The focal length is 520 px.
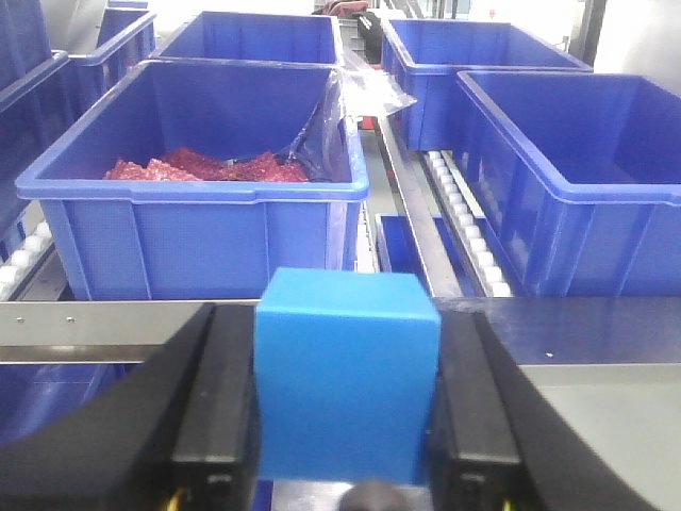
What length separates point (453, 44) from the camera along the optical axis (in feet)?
4.364

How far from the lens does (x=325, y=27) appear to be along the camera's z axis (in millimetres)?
1323

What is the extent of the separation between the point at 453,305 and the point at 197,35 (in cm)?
95.5

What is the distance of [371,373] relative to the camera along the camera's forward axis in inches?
3.93

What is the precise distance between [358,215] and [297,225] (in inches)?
2.61

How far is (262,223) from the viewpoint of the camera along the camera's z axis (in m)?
0.555

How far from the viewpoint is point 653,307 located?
0.591m

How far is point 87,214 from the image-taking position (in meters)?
0.537

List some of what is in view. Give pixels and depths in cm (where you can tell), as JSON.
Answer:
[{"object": "shelf", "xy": [463, 213], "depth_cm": 82.3}, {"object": "blue bin", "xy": [202, 181]}]

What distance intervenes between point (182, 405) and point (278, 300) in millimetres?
24

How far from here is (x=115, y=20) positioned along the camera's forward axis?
4.105ft

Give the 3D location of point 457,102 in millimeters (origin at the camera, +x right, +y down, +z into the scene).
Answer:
(235, -231, 958)

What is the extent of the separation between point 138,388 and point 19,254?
28.49 inches

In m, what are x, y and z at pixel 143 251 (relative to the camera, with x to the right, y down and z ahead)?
(-0.197, 0.023, 0.568)

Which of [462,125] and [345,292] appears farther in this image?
[462,125]

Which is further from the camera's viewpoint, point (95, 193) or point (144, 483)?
point (95, 193)

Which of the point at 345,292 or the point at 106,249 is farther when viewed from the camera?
the point at 106,249

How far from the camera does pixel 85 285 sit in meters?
0.590
